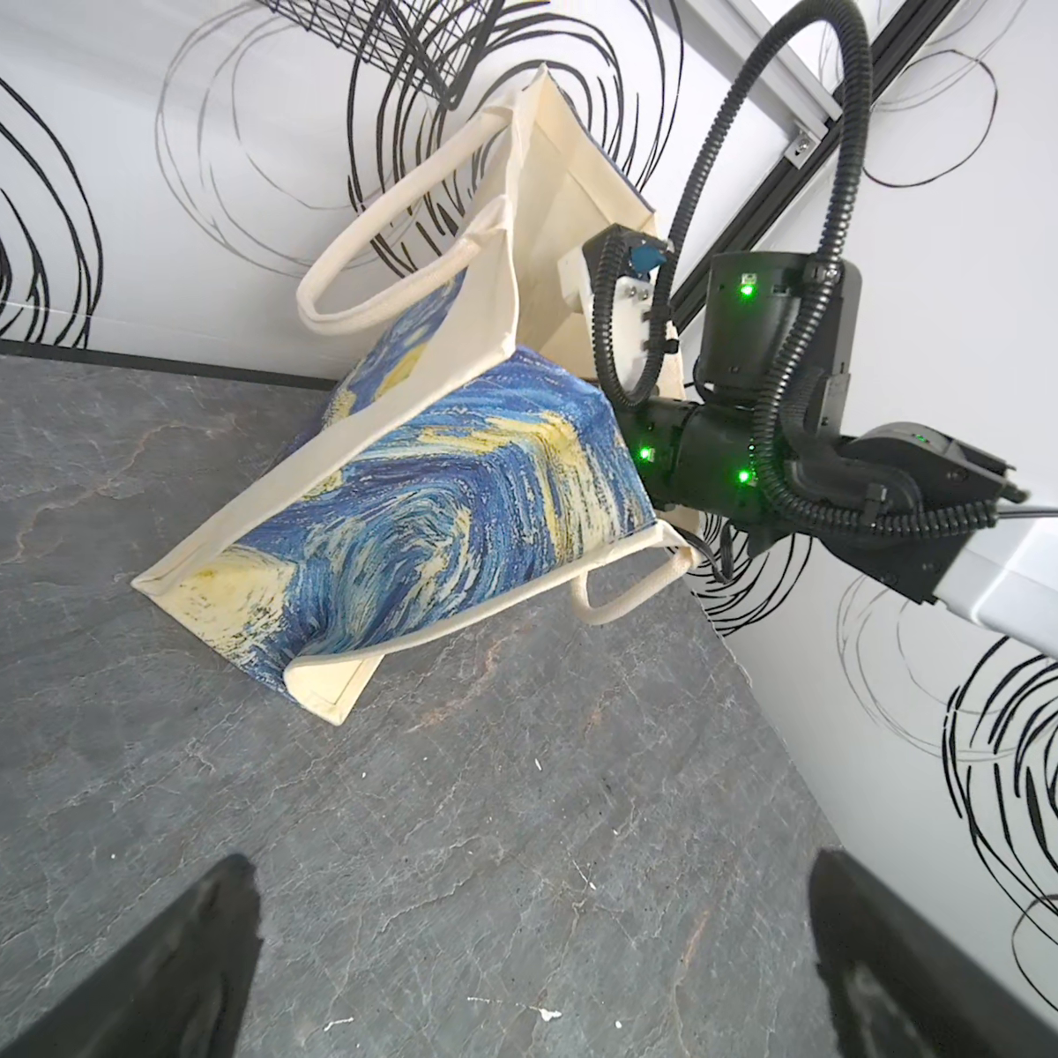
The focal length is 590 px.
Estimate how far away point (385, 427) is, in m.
0.263
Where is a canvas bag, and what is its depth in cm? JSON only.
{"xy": [551, 189], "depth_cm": 47.1}
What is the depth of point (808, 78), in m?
0.560
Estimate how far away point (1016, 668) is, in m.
0.568
